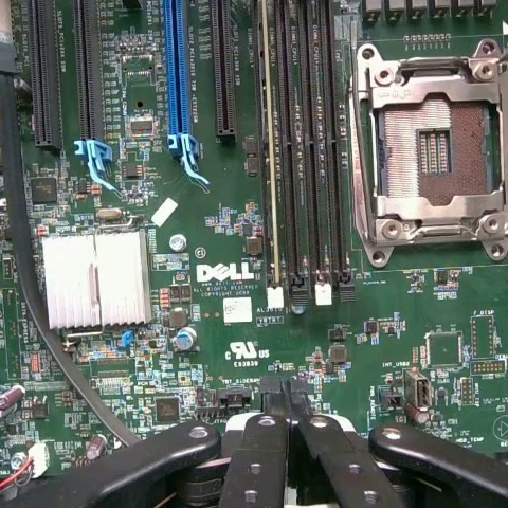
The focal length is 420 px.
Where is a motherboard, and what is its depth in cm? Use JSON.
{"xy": [277, 187], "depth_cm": 19.3}
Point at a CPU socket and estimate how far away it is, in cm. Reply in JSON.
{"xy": [438, 184], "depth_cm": 19.2}
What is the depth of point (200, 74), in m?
0.19
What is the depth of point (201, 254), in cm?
19.6
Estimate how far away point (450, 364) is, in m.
0.20
